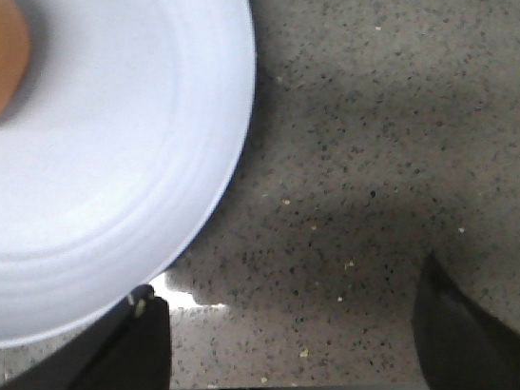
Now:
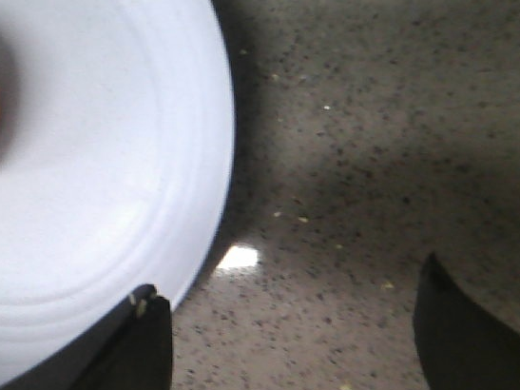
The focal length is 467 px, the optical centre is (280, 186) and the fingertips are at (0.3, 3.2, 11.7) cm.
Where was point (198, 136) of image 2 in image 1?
[210, 118]
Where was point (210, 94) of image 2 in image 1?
[230, 83]
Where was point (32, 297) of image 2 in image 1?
[17, 253]
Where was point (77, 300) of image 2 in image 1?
[62, 259]
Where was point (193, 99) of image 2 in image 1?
[211, 86]
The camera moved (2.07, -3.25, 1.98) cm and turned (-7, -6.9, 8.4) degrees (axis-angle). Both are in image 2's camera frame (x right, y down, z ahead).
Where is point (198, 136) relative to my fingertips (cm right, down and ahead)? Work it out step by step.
In image 1: (210, 118)
Lens distortion: small
Without the rotation = (210, 118) rotated by (7, 6.9, -8.4) degrees = (252, 67)
Shift in y = 67 − 136 = -69 px
Pixels from centre = 67 − 186 = -119 px
Depth = (focal length × move down − pixels from centre × move ahead) / shift = (467 × (-3.25) − (-119) × 1.98) / (-69) = (-1517.75 − (-235.62)) / (-69) = -1282.13 / (-69) = 18.6 cm
Right of the camera = (x − centre x) × depth / focal length = (198 − 280) × 18.6 / 467 = -3.3 cm
Down from the camera = (y − centre y) × depth / focal length = (136 − 186) × 18.6 / 467 = -2.0 cm
From the fingertips = (right, down, depth) − fingertips = (-3.3, -2.0, 18.6) − (0.3, 3.2, 11.7) = (-3.6, -5.2, 6.9) cm
Would the fingertips close on that exact spot? no
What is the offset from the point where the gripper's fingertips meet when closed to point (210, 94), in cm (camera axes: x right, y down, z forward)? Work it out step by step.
In image 1: (230, 83)
Lens distortion: small
Without the rotation = (230, 83) rotated by (7, 6.9, -8.4) degrees = (266, 27)
Shift in y = 27 − 94 = -67 px
Pixels from centre = 27 − 186 = -159 px
Depth = (focal length × move down − pixels from centre × move ahead) / shift = (467 × (-3.25) − (-159) × 1.98) / (-67) = (-1517.75 − (-314.82)) / (-67) = -1202.93 / (-67) = 18.0 cm
Right of the camera = (x − centre x) × depth / focal length = (210 − 280) × 18.0 / 467 = -2.7 cm
Down from the camera = (y − centre y) × depth / focal length = (94 − 186) × 18.0 / 467 = -3.5 cm
From the fingertips = (right, down, depth) − fingertips = (-2.7, -3.5, 18.0) − (0.3, 3.2, 11.7) = (-3.0, -6.7, 6.3) cm
Would the fingertips close on that exact spot? no
